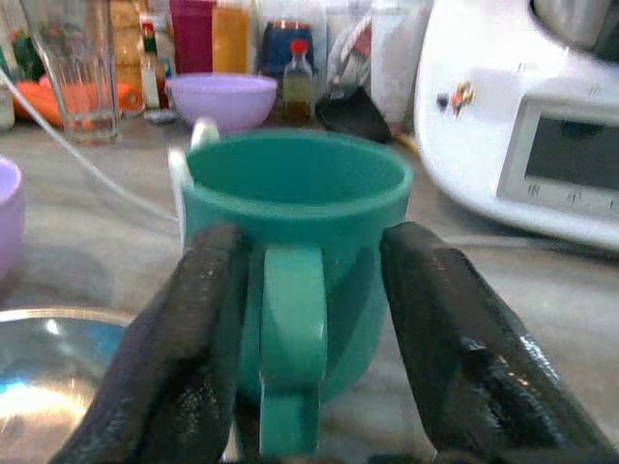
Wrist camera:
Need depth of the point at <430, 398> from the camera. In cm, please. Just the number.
7.2
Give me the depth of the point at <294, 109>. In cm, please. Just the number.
56.3
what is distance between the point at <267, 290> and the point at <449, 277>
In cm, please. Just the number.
4.1
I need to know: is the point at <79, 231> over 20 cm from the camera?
Yes
